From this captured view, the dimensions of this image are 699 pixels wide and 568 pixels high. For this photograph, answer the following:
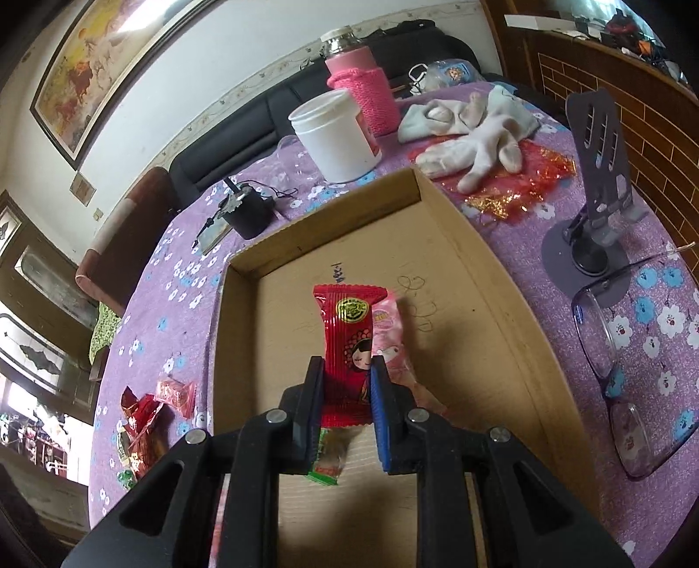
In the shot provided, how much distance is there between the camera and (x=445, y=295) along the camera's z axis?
6.97 inches

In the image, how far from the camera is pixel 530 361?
12.4cm

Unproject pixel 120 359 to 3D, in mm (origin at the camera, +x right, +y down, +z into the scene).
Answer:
(-443, 130, 374)

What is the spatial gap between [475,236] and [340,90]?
253mm

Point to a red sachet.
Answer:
(348,344)

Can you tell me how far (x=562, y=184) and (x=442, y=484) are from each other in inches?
9.99

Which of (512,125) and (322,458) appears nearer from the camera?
(322,458)

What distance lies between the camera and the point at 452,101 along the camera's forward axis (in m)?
0.240

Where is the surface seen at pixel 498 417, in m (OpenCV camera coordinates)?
(0.085, 0.070, 0.122)

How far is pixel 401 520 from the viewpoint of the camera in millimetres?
110

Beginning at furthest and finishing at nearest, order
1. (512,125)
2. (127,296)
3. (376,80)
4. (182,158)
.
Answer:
(182,158) → (127,296) → (376,80) → (512,125)

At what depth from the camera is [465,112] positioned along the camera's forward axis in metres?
0.232

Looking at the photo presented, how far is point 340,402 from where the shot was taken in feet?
0.365

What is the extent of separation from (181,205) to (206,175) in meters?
0.290

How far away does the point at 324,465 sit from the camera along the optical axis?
14.5 centimetres

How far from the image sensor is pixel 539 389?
11.5 cm

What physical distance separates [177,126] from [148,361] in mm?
1712

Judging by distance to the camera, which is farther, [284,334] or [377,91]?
[377,91]
